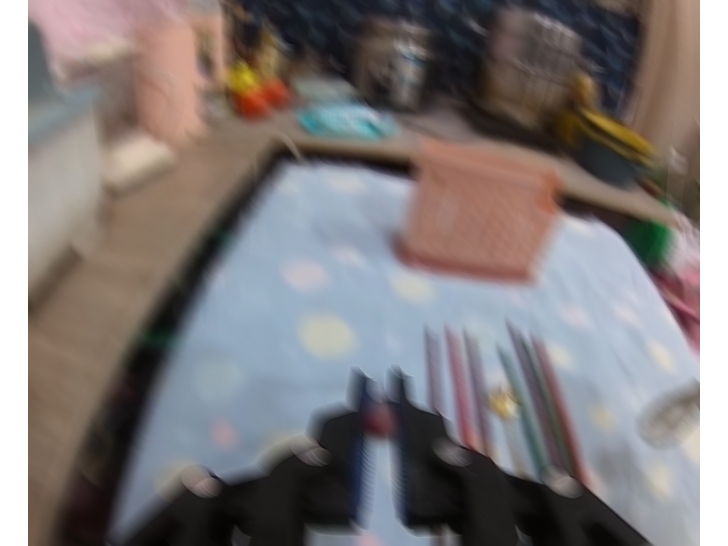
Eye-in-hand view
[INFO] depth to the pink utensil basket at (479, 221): 38 cm.
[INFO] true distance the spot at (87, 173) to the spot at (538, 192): 50 cm.
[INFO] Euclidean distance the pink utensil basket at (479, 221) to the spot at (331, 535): 34 cm.
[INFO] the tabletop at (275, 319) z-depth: 35 cm.
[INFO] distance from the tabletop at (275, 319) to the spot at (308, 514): 30 cm.
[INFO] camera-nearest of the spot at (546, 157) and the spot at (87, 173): The spot at (87, 173).
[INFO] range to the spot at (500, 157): 39 cm.
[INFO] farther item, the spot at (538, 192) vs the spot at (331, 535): The spot at (538, 192).
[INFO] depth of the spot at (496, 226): 39 cm.
